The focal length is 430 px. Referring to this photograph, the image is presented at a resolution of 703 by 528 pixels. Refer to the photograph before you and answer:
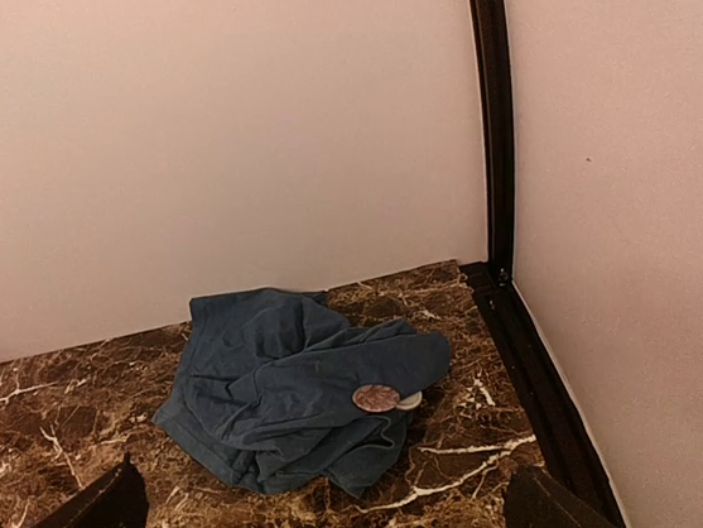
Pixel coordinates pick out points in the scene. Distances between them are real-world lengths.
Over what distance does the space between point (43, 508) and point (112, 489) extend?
0.526m

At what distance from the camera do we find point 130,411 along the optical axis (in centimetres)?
49.8

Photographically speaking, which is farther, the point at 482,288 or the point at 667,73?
the point at 482,288

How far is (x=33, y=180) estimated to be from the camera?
0.464m

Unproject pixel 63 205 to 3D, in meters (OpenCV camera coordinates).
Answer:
(-0.388, -0.082, 0.493)

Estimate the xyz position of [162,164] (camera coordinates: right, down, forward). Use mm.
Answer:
(-229, -122, 484)

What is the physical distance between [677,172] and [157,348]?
0.639 m

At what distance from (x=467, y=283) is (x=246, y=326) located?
0.306 meters

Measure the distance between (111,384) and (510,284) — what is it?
59.6 cm

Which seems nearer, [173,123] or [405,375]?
[405,375]

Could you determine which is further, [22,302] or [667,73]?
[22,302]

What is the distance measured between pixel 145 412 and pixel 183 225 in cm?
25.1

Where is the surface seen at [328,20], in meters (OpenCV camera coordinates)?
(-0.021, -0.259, 0.412)

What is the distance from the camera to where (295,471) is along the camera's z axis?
358 mm

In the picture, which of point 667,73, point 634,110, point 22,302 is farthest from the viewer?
point 22,302

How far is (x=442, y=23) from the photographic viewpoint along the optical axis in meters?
0.423

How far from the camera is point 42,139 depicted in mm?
437

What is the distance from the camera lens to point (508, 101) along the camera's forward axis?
45.3 cm

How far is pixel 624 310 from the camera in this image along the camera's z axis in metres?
0.305

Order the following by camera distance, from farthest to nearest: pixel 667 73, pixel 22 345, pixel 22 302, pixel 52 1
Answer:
pixel 22 345 > pixel 22 302 > pixel 52 1 > pixel 667 73

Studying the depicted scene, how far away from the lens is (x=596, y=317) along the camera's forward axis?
356 mm

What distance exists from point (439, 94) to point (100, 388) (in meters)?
0.607

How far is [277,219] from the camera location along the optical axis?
546 millimetres
